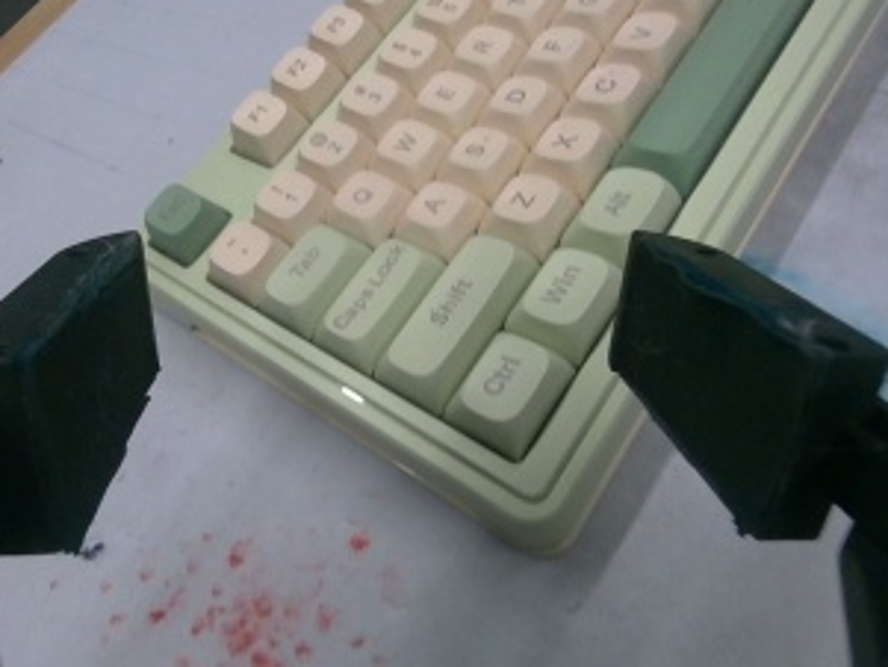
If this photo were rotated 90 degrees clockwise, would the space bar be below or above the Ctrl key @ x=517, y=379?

below

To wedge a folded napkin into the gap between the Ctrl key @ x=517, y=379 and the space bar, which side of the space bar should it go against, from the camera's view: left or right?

left

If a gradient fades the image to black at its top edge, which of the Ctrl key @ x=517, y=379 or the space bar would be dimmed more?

the space bar

